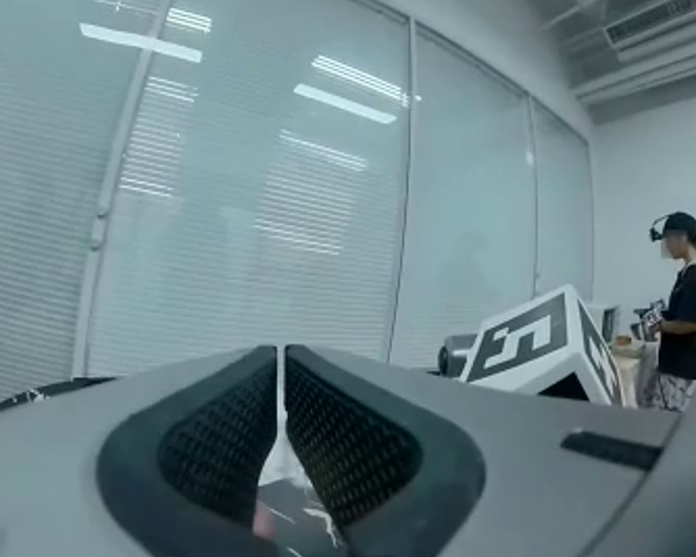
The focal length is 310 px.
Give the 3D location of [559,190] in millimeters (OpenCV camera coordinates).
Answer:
(1489, -521, 2016)

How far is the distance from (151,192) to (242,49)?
61.4cm

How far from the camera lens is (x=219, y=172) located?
88.9 cm

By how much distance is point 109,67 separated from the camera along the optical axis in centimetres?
64.4

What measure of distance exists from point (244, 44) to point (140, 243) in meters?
0.785

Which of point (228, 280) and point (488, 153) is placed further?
point (488, 153)

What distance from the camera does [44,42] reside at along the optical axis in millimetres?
505

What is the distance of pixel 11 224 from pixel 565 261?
2.878m

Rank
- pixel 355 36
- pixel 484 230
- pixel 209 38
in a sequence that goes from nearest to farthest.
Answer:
1. pixel 209 38
2. pixel 355 36
3. pixel 484 230

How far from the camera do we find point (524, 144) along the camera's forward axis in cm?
176.6

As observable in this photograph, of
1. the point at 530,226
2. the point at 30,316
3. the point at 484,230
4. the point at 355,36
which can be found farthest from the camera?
the point at 530,226

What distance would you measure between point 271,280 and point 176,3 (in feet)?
3.461

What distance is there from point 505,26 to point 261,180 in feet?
6.884

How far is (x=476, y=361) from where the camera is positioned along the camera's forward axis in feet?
0.580

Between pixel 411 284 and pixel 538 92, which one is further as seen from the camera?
pixel 538 92

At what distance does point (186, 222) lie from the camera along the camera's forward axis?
857 millimetres

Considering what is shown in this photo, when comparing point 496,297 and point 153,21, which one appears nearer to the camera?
point 153,21

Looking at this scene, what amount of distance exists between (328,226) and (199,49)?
78.1 cm

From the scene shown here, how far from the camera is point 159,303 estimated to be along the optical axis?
2.778 ft

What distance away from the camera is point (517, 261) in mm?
1753

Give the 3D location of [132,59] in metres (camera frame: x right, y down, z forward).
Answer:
(-0.671, -0.671, 0.676)

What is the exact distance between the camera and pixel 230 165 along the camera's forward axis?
0.903 meters

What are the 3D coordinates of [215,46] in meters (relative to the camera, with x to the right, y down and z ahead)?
(-0.432, -0.780, 0.811)
